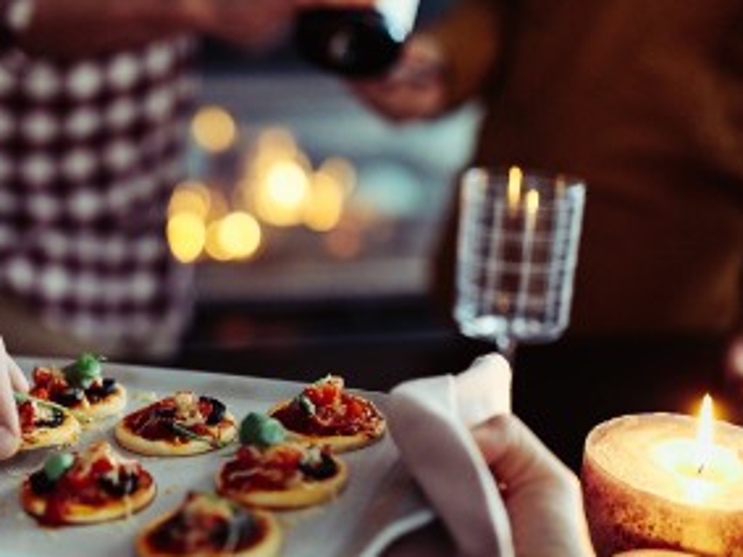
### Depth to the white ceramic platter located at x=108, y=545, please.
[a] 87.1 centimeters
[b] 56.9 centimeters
[a]

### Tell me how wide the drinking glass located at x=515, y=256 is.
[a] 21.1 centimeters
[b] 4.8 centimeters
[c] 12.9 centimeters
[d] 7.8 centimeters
[d]

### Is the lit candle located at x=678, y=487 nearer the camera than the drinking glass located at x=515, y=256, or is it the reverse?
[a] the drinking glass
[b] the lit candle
[b]

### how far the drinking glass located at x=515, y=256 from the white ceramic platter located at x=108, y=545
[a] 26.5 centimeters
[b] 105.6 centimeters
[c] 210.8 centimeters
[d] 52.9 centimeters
[d]

